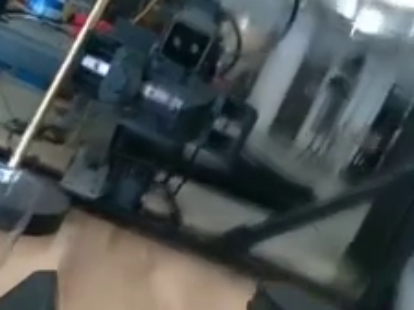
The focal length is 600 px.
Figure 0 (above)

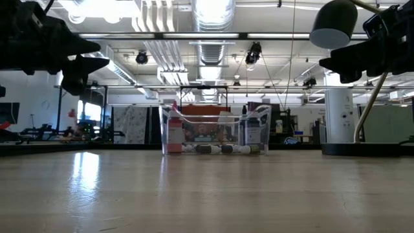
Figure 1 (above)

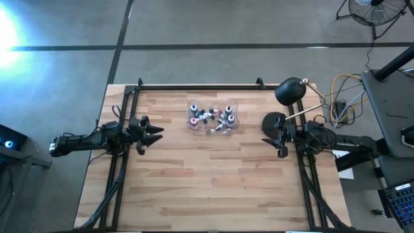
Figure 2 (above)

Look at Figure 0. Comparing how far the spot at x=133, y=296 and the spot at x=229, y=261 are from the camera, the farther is the spot at x=229, y=261.
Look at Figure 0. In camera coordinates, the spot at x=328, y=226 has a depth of eighty centimetres.
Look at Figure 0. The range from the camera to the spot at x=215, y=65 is fifty-eight centimetres.
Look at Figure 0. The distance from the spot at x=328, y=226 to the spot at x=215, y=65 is thirty-two centimetres.
